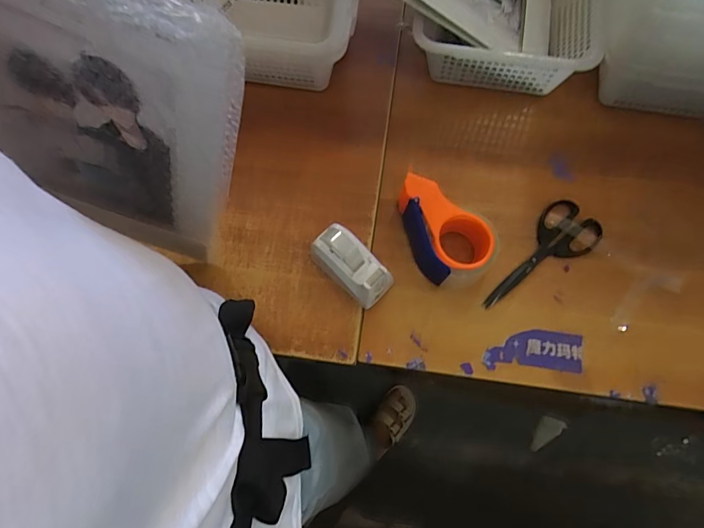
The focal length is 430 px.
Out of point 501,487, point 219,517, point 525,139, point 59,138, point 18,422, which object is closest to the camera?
point 18,422

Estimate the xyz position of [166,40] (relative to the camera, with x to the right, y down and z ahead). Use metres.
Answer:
(-0.136, -0.164, 0.317)

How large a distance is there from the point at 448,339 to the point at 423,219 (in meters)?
0.161

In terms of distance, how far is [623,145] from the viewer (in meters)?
0.640

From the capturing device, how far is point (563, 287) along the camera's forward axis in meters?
0.586

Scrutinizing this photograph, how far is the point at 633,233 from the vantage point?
60.1 centimetres

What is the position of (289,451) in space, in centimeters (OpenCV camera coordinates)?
(-5.6, 16.5, 38.3)

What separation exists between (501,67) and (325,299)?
42.2cm

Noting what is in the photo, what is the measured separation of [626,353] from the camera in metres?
0.551

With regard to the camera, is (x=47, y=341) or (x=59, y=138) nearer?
(x=47, y=341)

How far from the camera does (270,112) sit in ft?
2.402

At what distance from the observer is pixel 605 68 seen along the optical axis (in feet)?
2.020

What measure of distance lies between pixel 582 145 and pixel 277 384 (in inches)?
21.78

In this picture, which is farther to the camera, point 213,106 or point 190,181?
point 190,181

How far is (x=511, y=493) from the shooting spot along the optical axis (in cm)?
113.3

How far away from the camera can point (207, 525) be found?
0.888 feet

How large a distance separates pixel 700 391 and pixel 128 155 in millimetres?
715

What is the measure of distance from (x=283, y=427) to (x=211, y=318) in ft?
0.436

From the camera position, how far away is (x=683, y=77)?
569 mm

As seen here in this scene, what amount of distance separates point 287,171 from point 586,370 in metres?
0.503

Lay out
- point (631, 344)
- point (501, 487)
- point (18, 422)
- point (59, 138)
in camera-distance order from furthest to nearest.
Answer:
1. point (501, 487)
2. point (631, 344)
3. point (59, 138)
4. point (18, 422)

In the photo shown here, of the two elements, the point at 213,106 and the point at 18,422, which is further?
the point at 213,106

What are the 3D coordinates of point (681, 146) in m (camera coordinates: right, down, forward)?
(0.492, -0.176, 0.648)
